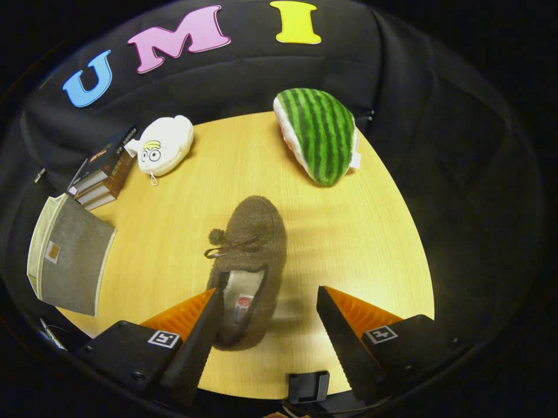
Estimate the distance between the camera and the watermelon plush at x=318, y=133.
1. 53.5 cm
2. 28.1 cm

2

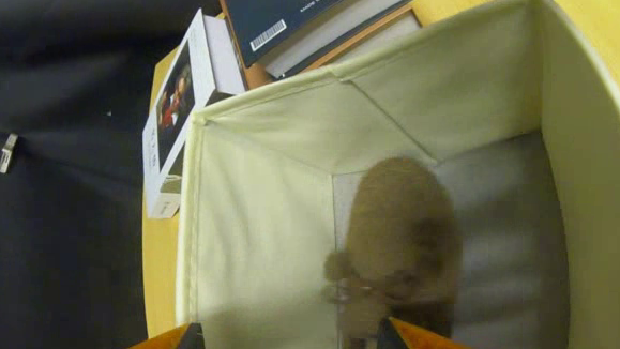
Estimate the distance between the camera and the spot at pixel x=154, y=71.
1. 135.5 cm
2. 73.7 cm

2

